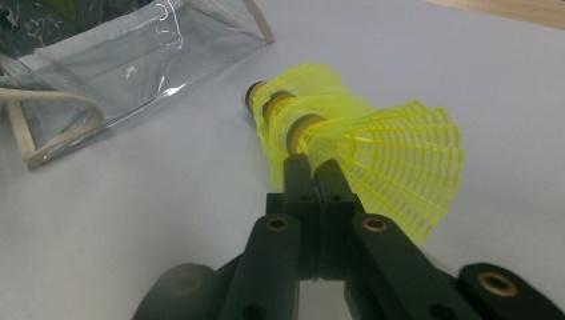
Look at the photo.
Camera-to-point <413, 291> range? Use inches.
around 2.0 inches
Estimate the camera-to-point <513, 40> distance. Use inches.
around 9.3 inches
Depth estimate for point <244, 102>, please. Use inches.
around 9.4 inches
